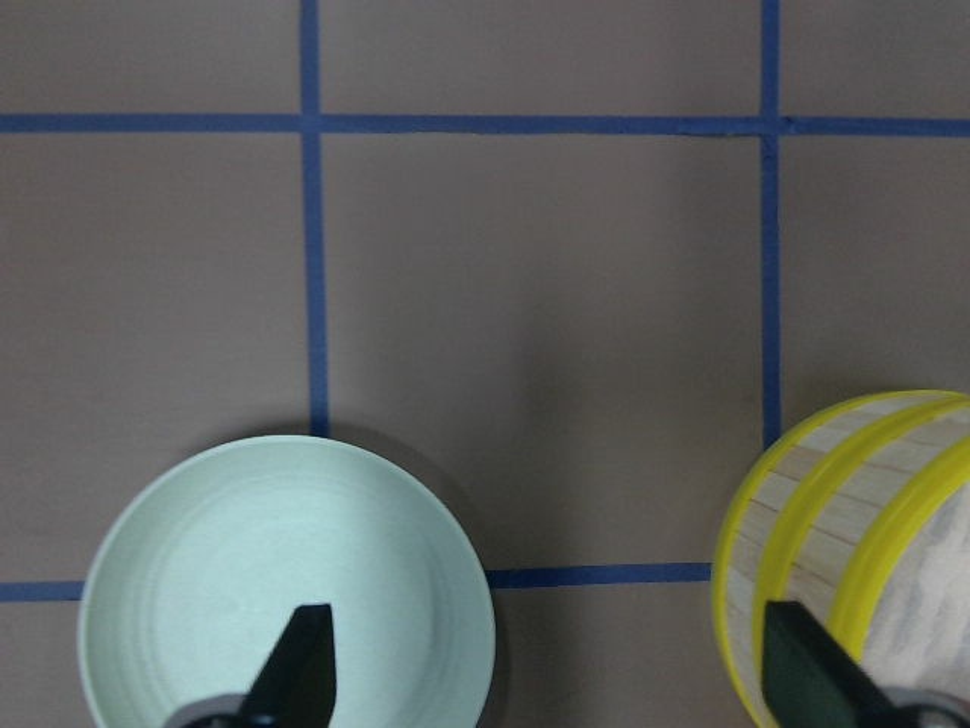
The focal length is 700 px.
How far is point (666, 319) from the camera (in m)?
0.38
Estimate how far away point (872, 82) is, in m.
0.38
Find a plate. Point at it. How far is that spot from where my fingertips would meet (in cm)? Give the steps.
Where the fingertips would meet: at (543, 618), depth ~ 16.0 cm
Plate: at (264, 527), depth ~ 36.5 cm
Ahead = object depth - fingertip depth = 36.5 - 16.0 = 20.5 cm
Right of the fingertips ~ -13.0 cm
Down from the fingertips ~ 2.7 cm
Total distance = sqrt(ahead**2 + right**2 + down**2) = sqrt(20.5**2 + (-13.0)**2 + 2.7**2) = 24.4 cm
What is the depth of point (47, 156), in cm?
36.3
